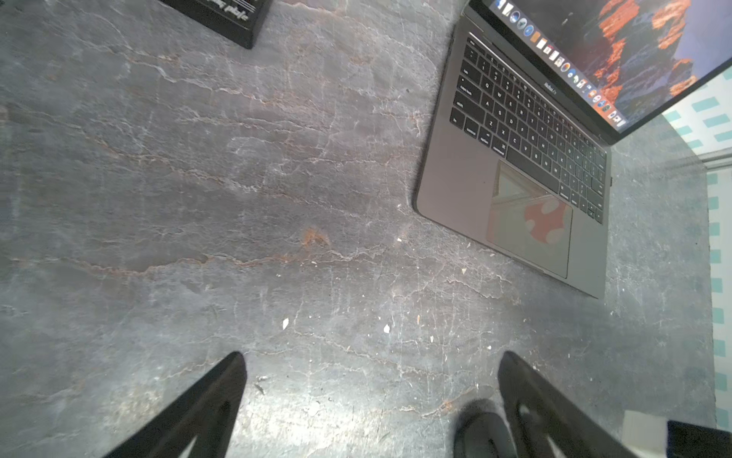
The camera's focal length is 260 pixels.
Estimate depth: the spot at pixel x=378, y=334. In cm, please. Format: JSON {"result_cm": 20.1}
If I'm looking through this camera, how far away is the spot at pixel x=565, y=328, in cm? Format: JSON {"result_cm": 30.1}
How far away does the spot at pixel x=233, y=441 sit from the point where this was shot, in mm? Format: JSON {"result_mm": 155}
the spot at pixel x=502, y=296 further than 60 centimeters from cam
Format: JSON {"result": false}
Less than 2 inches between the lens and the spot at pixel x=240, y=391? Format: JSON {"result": false}
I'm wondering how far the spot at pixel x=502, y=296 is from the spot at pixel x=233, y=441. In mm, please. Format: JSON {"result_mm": 251}
